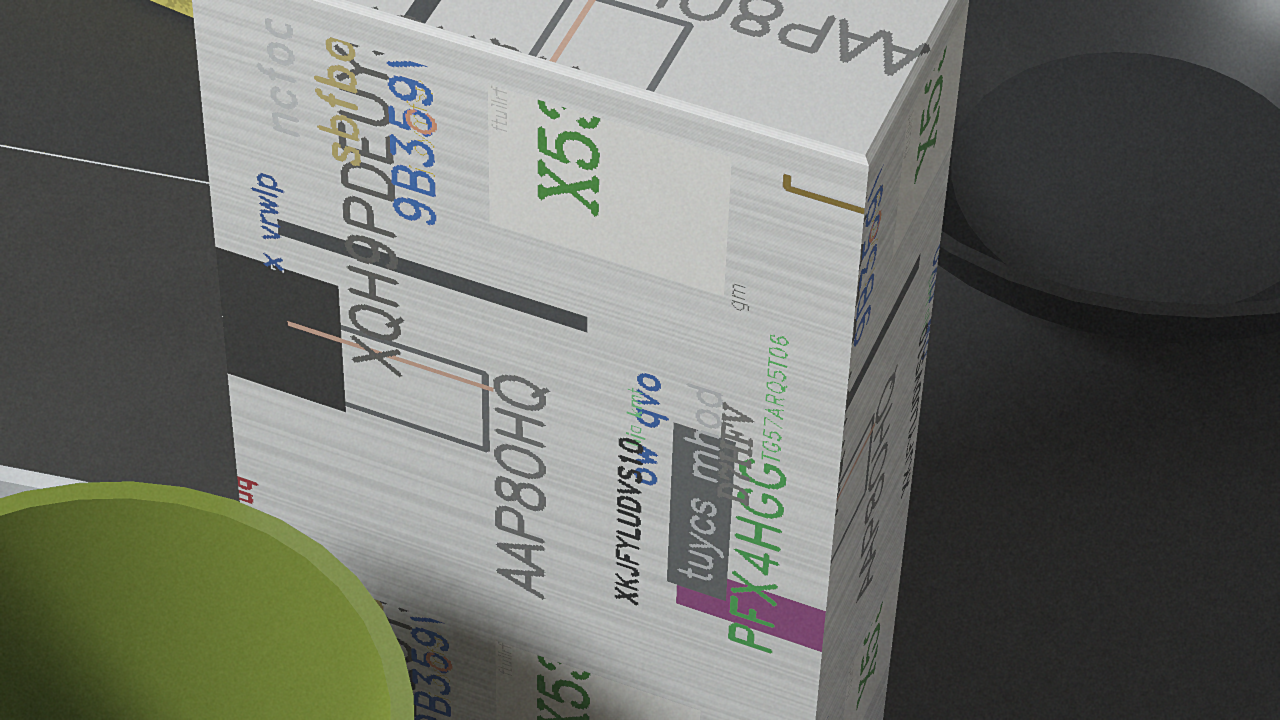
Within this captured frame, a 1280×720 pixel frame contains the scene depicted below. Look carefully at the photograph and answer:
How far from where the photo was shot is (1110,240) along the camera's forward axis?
2.068ft

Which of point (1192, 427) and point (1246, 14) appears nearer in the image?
point (1192, 427)

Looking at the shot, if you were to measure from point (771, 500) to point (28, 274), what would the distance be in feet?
0.657

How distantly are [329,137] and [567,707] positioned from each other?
107 millimetres

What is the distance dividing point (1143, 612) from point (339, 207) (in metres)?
0.185

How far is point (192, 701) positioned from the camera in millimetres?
494

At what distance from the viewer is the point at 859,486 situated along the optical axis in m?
0.467

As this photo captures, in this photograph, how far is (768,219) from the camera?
423 mm

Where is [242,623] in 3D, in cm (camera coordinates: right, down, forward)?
(-5.4, 3.6, 48.1)

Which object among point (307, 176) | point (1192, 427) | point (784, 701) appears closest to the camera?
point (307, 176)

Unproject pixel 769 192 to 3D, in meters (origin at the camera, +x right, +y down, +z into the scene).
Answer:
(0.015, -0.020, 0.420)

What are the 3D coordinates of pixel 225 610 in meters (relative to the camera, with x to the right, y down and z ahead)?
(-0.057, 0.034, 0.481)

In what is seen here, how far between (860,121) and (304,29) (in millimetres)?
71

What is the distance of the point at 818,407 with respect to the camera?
0.443 m

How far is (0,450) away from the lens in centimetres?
58.5

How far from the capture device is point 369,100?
17.18 inches

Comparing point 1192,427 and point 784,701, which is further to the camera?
point 1192,427

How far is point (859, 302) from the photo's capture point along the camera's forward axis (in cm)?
42.9

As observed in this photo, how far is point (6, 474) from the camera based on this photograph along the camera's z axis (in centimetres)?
58.3

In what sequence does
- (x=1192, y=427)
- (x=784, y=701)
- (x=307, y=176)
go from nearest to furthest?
(x=307, y=176)
(x=784, y=701)
(x=1192, y=427)

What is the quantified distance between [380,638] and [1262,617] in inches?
7.17

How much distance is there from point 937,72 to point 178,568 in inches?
5.01

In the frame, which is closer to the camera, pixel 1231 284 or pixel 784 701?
pixel 784 701
